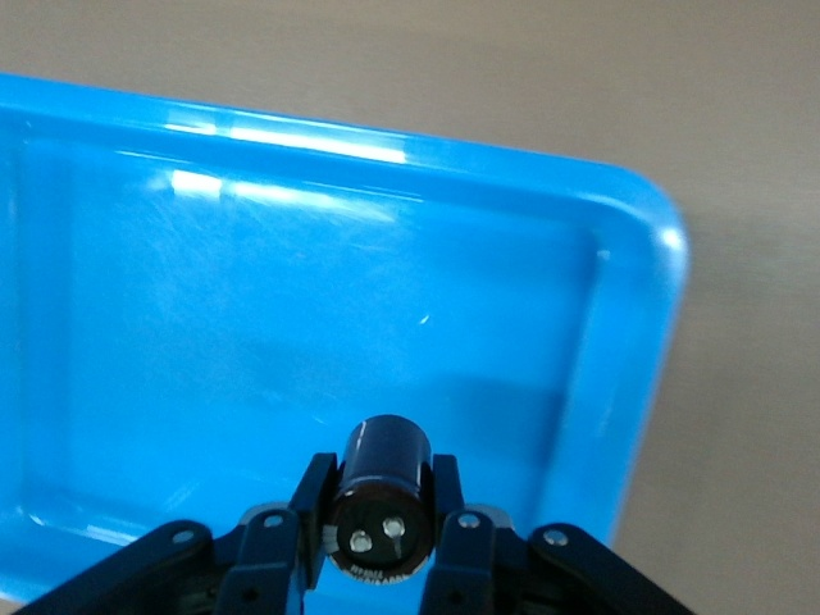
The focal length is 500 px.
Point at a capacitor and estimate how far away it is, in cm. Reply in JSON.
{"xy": [377, 537], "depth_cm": 12.8}
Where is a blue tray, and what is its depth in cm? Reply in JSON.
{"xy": [232, 285], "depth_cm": 23.8}
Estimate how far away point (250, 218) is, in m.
0.231
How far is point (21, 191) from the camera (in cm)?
24.0
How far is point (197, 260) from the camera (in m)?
0.238
